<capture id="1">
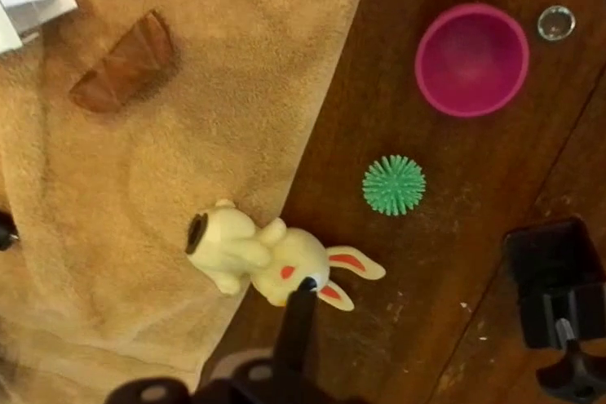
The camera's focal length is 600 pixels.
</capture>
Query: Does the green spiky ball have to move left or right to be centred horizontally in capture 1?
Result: Left
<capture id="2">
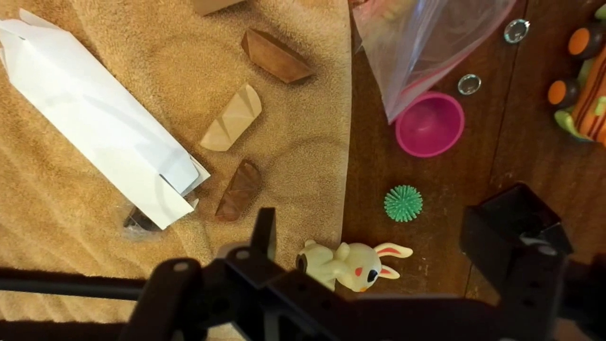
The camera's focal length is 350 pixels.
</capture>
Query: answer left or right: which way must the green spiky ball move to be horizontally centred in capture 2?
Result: Left
